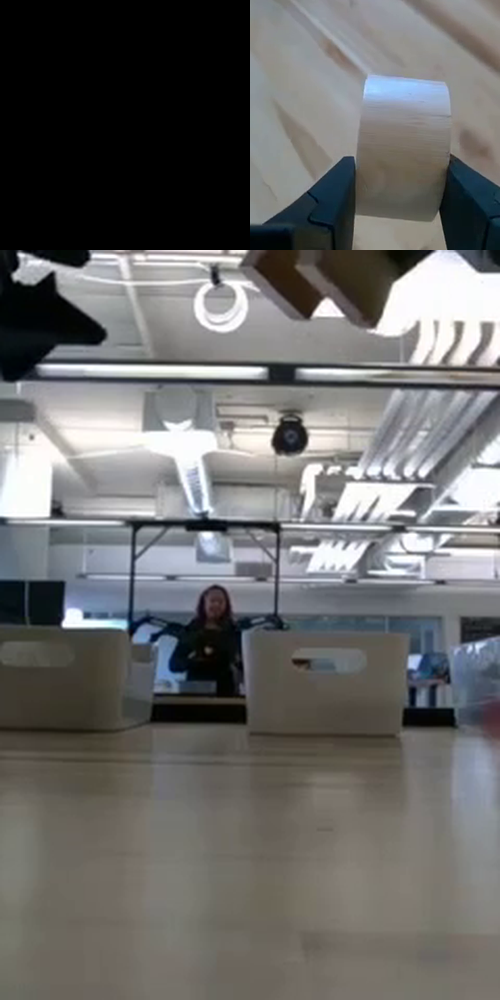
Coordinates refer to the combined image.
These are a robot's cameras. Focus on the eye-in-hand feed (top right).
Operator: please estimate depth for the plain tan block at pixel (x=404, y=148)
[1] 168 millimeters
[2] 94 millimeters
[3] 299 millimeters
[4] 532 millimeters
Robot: [2]
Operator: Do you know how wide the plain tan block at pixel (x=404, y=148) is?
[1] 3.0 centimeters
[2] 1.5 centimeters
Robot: [1]
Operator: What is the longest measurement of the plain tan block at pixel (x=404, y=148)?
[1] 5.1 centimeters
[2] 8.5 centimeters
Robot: [1]
